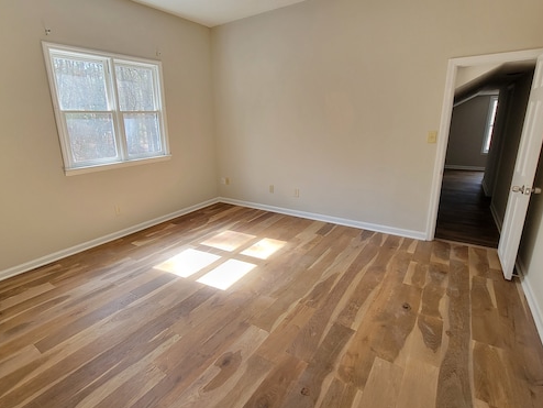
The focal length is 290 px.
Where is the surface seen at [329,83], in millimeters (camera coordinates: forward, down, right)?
(3660, -1524, 703)

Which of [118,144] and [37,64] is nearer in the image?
[37,64]

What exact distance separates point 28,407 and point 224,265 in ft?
5.67

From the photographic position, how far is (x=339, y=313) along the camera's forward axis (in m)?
2.23

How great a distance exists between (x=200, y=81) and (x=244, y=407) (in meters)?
4.17

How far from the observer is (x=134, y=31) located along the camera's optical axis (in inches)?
128

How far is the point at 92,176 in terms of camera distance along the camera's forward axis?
10.1 ft

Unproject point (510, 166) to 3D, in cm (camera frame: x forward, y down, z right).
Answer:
(391, -48, 295)

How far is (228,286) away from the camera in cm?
253

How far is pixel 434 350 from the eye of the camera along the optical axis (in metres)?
1.93

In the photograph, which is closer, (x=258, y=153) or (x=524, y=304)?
(x=524, y=304)

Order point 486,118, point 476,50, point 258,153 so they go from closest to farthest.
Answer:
point 476,50 → point 258,153 → point 486,118

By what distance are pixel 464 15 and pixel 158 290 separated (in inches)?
151

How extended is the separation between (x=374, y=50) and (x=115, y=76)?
2.99 metres

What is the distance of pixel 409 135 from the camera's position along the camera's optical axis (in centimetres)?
339

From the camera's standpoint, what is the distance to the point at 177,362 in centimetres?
173

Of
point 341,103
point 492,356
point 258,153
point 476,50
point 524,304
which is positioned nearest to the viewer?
point 492,356

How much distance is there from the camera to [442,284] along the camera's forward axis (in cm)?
267

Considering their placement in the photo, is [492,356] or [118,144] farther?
[118,144]

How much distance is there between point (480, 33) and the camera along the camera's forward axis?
2.89 m

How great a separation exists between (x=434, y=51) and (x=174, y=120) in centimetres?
321

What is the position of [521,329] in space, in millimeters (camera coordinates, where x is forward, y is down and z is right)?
(2155, 836, 1659)

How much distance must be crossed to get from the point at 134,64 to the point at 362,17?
273 cm
